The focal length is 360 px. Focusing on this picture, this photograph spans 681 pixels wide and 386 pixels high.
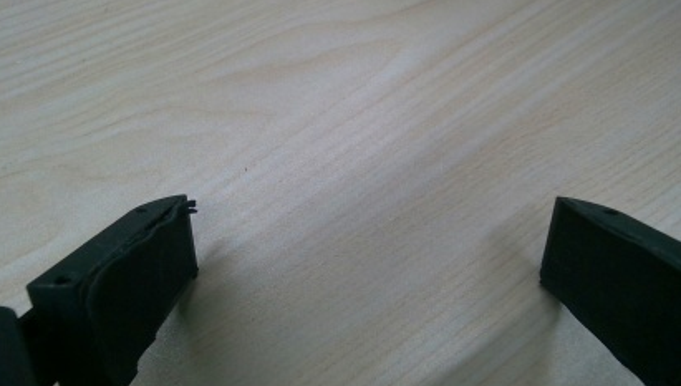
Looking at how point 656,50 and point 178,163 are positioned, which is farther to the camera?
point 656,50

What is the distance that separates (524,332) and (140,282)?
0.09 meters

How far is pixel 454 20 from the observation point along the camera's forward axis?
5.47 inches

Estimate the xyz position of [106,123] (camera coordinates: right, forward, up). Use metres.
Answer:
(-0.077, 0.117, 0.023)

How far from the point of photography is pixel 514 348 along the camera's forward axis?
0.292ft

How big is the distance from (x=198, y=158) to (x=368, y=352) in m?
0.07

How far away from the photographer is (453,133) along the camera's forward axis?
0.12 metres

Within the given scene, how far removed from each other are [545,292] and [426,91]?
7.2 cm

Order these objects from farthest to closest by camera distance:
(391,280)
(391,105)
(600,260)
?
(391,105)
(391,280)
(600,260)

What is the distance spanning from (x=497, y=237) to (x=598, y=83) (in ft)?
0.24

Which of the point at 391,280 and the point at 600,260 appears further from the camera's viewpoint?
the point at 391,280

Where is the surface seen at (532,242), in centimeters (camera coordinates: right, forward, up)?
(5.4, 10.1, -1.4)

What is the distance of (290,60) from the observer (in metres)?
0.13

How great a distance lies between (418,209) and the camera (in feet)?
0.34

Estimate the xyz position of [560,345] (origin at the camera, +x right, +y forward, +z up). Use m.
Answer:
(0.055, 0.089, -0.038)

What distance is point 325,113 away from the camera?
4.69 inches

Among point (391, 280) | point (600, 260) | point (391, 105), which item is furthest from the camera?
point (391, 105)

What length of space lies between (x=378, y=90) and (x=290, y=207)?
0.05m

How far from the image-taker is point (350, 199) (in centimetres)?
10.6

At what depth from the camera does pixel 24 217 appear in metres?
0.10

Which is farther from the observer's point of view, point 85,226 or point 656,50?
point 656,50

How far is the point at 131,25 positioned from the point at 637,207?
184mm

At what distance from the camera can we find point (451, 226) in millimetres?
103
